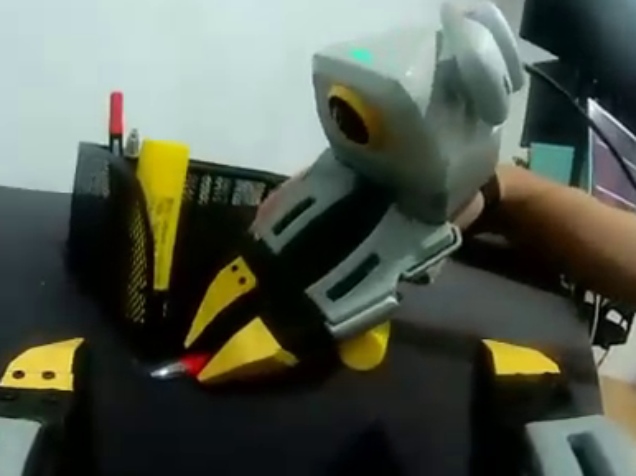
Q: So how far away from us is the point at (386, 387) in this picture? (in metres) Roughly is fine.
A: approximately 0.19 m
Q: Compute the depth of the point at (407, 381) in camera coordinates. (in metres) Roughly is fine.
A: approximately 0.20 m
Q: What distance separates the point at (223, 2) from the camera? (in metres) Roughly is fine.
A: approximately 0.55 m
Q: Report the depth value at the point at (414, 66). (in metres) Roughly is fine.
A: approximately 0.09 m
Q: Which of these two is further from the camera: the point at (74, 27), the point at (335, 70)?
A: the point at (74, 27)
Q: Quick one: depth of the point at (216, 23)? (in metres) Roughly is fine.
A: approximately 0.56 m
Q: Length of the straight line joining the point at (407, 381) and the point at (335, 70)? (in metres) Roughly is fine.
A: approximately 0.18 m
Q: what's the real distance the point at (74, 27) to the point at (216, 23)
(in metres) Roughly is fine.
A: approximately 0.28 m
